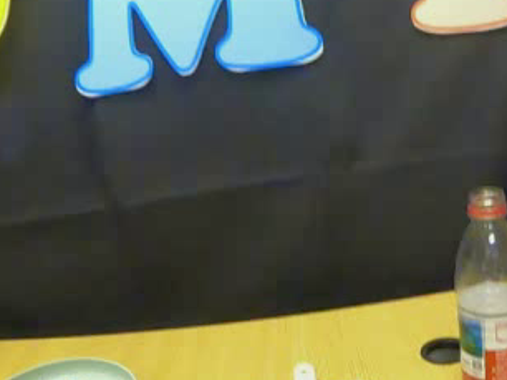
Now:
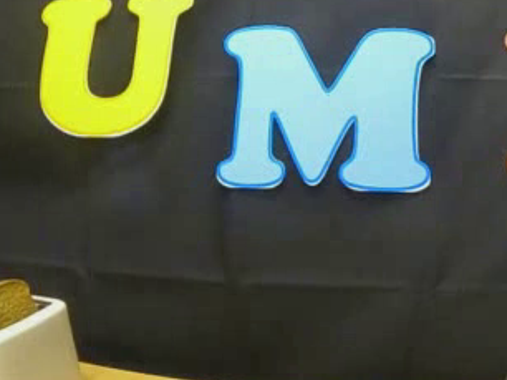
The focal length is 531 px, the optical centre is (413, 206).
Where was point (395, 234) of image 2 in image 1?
[291, 115]
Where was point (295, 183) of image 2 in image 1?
[167, 76]
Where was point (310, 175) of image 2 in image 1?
[183, 63]
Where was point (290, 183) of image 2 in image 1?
[161, 77]
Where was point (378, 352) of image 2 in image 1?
[297, 261]
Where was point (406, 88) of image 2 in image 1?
out of view
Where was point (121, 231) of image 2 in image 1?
out of view
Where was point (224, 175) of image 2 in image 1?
[85, 83]
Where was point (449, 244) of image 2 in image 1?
[357, 117]
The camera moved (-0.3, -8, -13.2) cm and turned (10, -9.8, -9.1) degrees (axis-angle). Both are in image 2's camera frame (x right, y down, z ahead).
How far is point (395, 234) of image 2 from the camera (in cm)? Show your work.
Same point in image 1: (291, 115)
Lens distortion: too large to triangulate
Depth ≈ 88.9 cm
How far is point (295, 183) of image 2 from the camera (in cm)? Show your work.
Same point in image 1: (167, 76)
Lens distortion: too large to triangulate
Depth ≈ 88.8 cm
